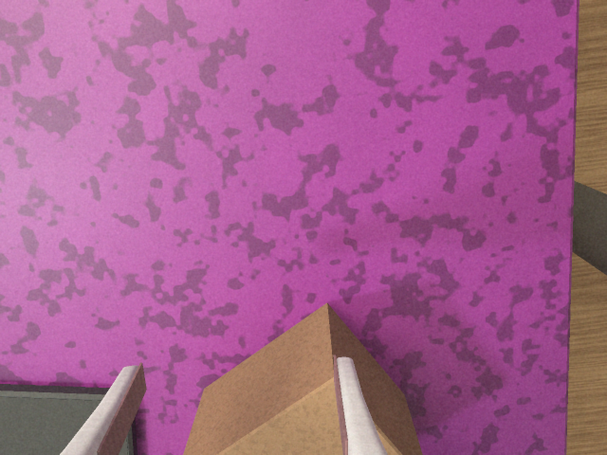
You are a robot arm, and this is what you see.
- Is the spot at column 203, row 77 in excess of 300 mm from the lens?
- no
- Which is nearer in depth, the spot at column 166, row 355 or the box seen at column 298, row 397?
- the box seen at column 298, row 397
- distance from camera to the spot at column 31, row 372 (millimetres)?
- 227 mm
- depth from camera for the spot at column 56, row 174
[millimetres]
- 200 mm
